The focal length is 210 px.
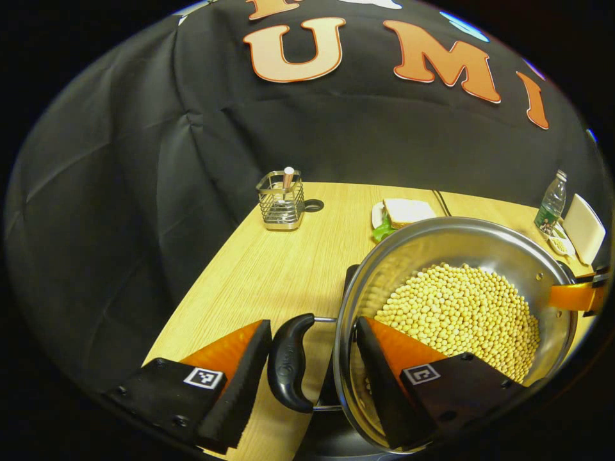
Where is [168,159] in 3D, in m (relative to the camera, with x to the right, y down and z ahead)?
(-0.418, -0.247, 0.473)

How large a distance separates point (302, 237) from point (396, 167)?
367 mm

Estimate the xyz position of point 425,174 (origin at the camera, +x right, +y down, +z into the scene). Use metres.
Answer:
(0.345, -0.186, 0.501)

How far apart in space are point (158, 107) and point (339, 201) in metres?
0.643

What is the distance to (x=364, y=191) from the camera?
0.547 m

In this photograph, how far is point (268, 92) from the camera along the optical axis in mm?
428

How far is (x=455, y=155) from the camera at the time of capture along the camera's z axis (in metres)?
0.418

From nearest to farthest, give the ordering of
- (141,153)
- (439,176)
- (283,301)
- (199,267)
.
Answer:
(283,301), (141,153), (439,176), (199,267)

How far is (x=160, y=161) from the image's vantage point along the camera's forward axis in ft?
1.469

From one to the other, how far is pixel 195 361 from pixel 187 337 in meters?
0.232

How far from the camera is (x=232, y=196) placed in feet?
2.292

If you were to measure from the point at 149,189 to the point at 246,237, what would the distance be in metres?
0.349

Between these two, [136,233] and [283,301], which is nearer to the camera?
[283,301]

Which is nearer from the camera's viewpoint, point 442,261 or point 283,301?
point 442,261

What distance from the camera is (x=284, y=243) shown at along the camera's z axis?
0.390m

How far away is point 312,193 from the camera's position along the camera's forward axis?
560 mm

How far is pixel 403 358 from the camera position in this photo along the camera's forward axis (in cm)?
6.9

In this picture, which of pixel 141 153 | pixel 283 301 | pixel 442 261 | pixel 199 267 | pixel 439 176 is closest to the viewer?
pixel 442 261

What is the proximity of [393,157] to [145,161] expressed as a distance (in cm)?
69.7

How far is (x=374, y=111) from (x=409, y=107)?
0.093m

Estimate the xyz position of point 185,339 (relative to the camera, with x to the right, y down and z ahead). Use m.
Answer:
(-0.182, 0.184, 0.221)

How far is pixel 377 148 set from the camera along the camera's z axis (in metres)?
0.492
